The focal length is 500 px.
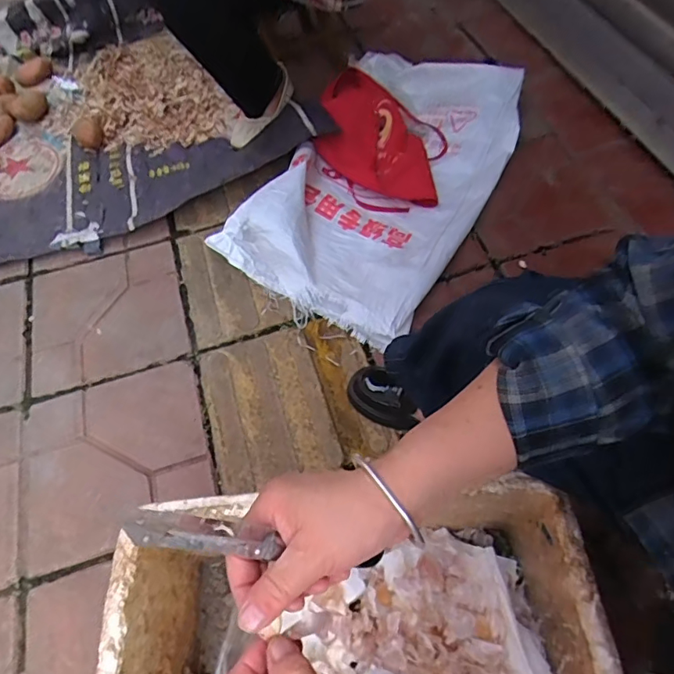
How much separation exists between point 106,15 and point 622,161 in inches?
56.75

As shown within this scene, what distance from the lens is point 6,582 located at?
74.5 centimetres

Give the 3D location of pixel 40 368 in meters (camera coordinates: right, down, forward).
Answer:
(-0.551, 0.059, 0.937)

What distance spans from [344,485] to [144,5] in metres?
1.666

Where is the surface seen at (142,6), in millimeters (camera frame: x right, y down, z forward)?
(-562, -956, 1455)

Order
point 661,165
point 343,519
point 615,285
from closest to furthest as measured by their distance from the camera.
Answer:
point 343,519
point 615,285
point 661,165

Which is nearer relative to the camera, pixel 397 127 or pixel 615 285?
pixel 615 285

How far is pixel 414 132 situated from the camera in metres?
1.189

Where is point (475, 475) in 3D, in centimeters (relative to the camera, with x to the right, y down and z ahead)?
(8.4, 8.4, 30.5)

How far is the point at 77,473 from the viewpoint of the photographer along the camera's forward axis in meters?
0.822

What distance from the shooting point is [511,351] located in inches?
12.07

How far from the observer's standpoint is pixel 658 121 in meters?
1.000

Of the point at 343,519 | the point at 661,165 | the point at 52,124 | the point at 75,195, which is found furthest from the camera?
the point at 52,124

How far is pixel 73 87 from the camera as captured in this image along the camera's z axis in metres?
1.375

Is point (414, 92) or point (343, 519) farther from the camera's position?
point (414, 92)

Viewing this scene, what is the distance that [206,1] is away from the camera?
4.091 feet

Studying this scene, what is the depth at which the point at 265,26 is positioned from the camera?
1188 millimetres

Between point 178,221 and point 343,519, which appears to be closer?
point 343,519

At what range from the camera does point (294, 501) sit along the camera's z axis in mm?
293

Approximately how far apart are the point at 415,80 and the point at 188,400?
36.85 inches

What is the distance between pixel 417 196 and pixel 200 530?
917mm

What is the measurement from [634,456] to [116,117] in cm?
136.1

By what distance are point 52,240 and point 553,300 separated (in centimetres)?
108.0
